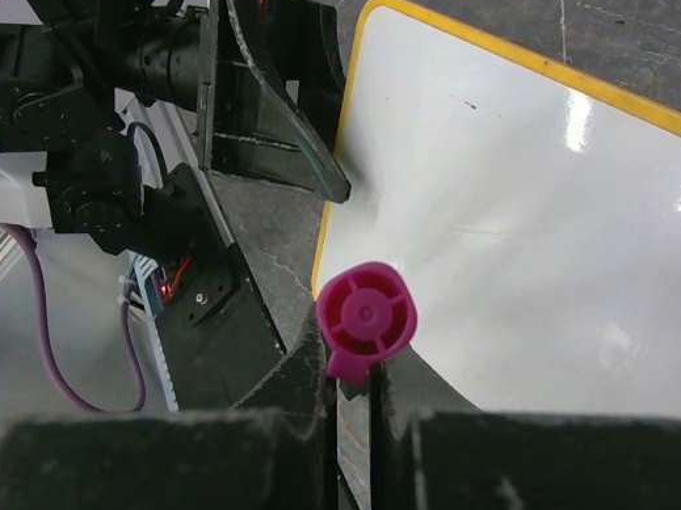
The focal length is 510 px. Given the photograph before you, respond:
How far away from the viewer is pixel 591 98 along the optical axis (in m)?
0.17

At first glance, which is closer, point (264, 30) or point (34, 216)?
point (264, 30)

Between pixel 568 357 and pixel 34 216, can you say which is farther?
pixel 34 216

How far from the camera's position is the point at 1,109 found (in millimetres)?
330

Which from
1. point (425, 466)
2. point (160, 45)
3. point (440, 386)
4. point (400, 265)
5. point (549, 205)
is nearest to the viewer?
point (425, 466)

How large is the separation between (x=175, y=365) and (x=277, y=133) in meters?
0.28

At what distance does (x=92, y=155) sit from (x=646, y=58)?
0.39 meters

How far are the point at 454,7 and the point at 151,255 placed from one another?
344 mm

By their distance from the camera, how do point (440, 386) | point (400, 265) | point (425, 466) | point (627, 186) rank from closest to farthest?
point (425, 466) < point (440, 386) < point (627, 186) < point (400, 265)

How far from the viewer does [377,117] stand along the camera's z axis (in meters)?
0.27

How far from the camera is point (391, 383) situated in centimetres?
9.6

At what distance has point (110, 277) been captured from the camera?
599 mm

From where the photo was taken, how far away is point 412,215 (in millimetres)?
257

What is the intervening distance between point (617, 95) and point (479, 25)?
272mm

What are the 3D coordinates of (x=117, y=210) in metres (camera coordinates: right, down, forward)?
(-0.178, -0.036, 0.417)

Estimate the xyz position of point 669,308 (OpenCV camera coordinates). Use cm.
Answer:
(10.8, 1.8, 16.2)

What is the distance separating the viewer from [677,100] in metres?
0.29

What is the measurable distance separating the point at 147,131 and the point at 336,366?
53.5 centimetres

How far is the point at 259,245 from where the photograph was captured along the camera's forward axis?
1.532ft

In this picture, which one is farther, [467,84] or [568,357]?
[467,84]

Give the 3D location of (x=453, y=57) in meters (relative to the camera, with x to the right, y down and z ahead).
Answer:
(0.049, -0.087, 0.222)

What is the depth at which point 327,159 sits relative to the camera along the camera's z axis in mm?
274

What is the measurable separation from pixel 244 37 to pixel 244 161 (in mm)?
66
